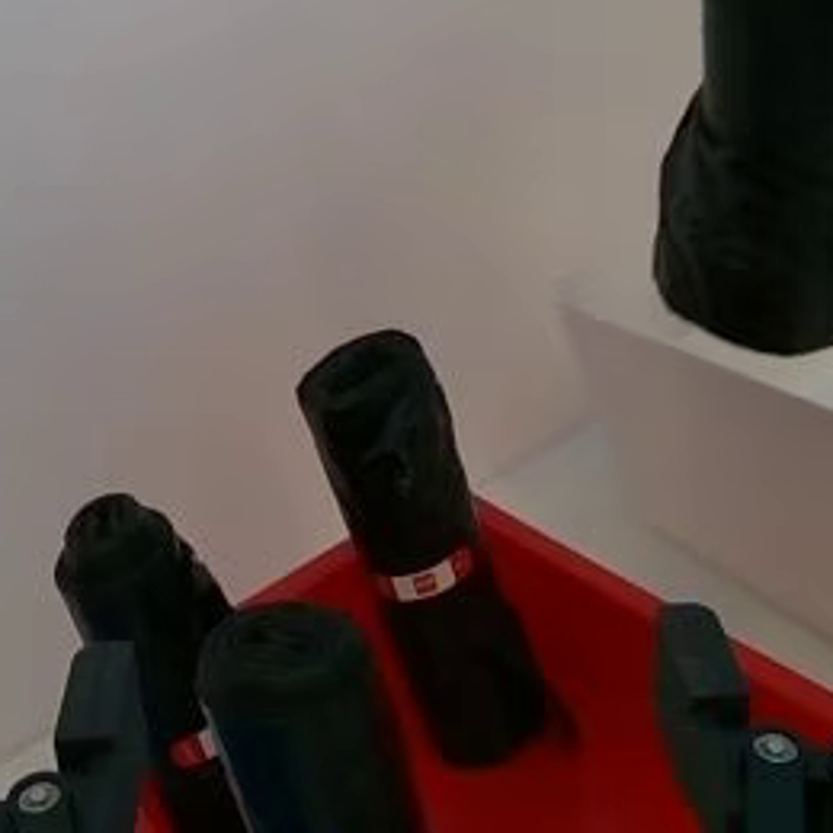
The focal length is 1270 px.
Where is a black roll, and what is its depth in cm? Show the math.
Pixel: (293, 693)
Edges: (242, 802), (399, 746)
Size in pixels = sqrt((399 - 242)^2 + (802 - 746)^2) = 167 px
Real size ≈ 3.7 cm
Depth = focal length * real size / size in pixels = 1270 * 3.7 / 167 = 28.1 cm
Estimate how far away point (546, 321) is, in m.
0.641
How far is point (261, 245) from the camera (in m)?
0.552
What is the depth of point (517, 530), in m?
0.464
